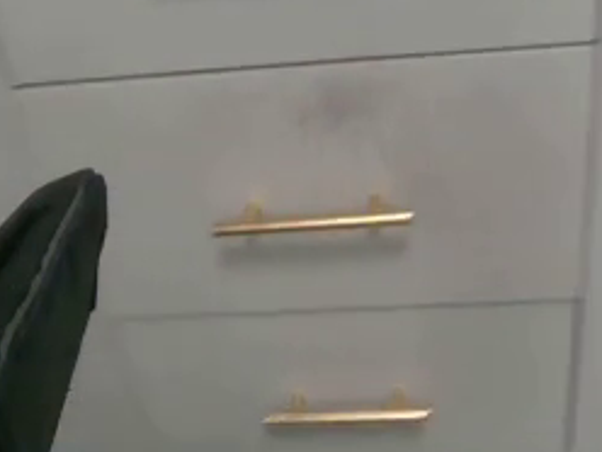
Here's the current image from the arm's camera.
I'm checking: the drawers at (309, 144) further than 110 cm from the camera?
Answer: no
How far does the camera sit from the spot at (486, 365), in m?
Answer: 0.687 m
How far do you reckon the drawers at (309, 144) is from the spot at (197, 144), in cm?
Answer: 8.1 cm
